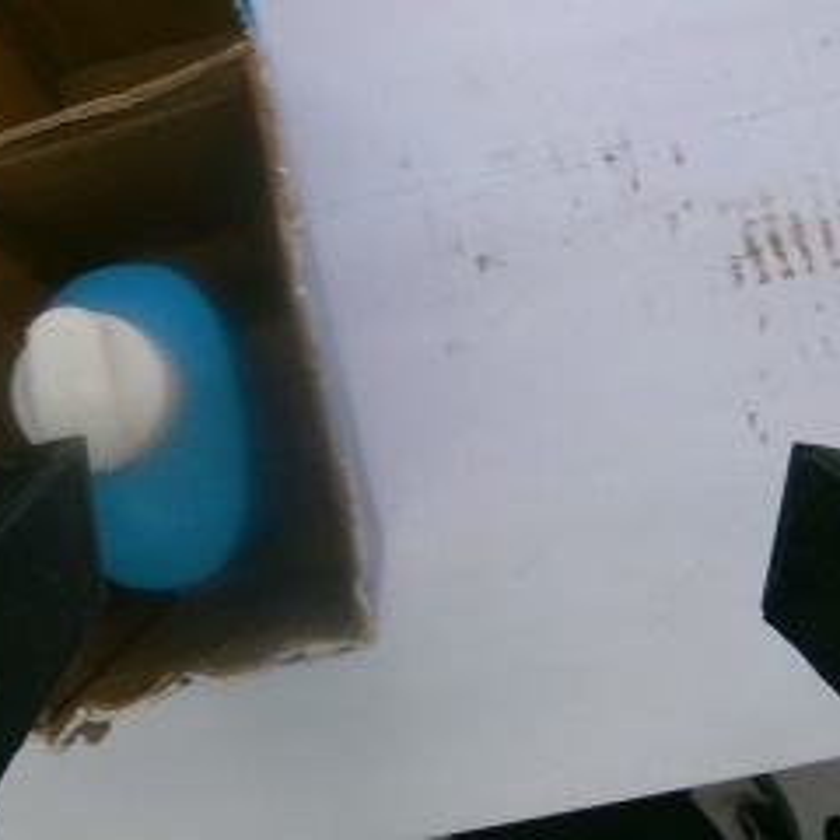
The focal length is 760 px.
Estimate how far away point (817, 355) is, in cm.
34.9
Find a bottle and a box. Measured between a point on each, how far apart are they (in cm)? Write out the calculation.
Bottle: pixel (169, 435), depth ≈ 17.0 cm
Box: pixel (313, 351), depth ≈ 19.1 cm
Gap across the image ≈ 3.7 cm
Depth gap = 19.1 − 17.0 = 2.1 cm
Distance = √(gap across the image² + depth gap²) = √(3.7² + 2.1²) = 4.3 cm
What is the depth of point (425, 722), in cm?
35.4
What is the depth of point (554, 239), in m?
0.351
